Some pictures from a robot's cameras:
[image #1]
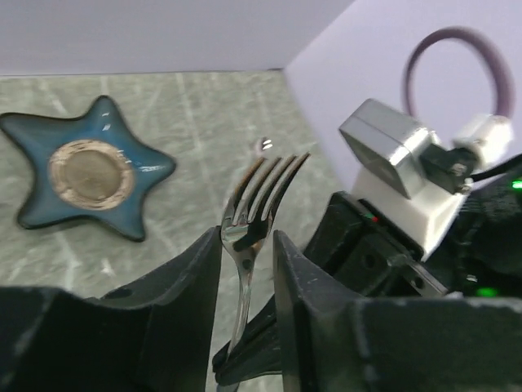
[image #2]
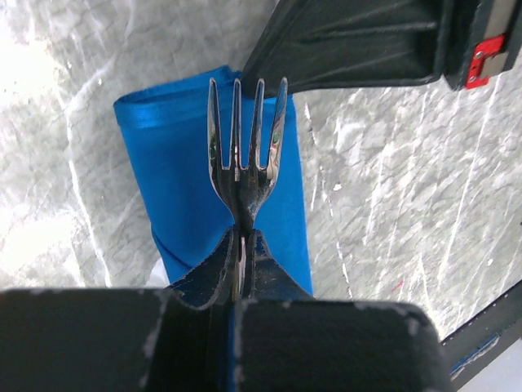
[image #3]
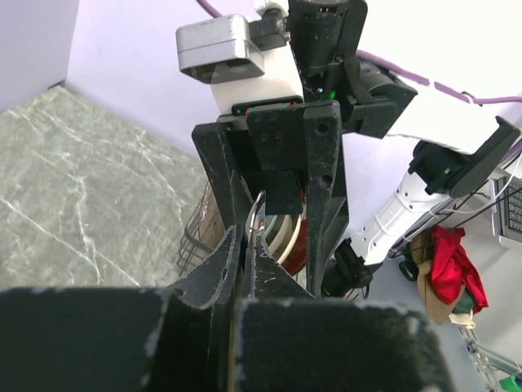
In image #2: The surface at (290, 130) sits 0.169 meters from the camera.
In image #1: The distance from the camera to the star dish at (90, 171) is 0.437 meters.
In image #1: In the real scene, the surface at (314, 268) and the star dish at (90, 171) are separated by 0.426 meters, point to point.
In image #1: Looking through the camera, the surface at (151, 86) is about 0.568 meters away.
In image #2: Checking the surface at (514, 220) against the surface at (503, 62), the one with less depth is the surface at (503, 62).
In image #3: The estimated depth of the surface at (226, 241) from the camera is 0.124 meters.
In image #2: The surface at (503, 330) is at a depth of 0.410 meters.
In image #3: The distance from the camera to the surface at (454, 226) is 0.985 meters.
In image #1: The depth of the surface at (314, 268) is 0.097 meters.
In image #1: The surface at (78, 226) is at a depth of 0.410 meters.
